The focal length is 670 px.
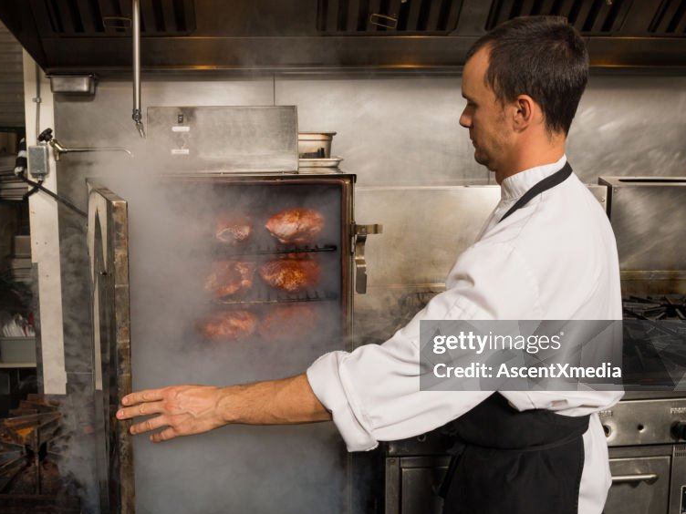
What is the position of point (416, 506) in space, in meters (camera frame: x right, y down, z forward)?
(0.24, 0.82, 2.22)

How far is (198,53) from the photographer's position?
293 cm

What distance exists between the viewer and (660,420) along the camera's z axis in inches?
87.5

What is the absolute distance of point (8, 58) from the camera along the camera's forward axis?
505 centimetres

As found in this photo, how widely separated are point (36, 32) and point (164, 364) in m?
1.55

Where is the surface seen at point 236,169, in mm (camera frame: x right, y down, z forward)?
(-366, -303, 2297)

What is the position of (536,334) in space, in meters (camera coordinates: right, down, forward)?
(0.37, 0.15, 1.28)

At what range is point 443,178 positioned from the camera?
3.17 m

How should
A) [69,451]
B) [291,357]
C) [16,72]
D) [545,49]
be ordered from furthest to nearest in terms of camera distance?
1. [16,72]
2. [291,357]
3. [69,451]
4. [545,49]

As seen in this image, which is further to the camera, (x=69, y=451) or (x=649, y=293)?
(x=649, y=293)

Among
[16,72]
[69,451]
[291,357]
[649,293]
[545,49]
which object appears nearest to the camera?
[545,49]

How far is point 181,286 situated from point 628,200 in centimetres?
200

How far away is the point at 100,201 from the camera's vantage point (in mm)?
1779

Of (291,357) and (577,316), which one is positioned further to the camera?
(291,357)

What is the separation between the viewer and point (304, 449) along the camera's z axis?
2421 millimetres

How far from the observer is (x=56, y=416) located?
2328 millimetres

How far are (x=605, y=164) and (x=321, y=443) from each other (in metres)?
1.91

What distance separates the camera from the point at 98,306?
185 cm

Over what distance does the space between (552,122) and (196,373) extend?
1590mm

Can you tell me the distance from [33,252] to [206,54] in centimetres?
124

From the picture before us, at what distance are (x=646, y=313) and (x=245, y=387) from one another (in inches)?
75.6

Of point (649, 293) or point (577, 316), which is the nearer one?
point (577, 316)

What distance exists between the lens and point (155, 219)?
2.33 m
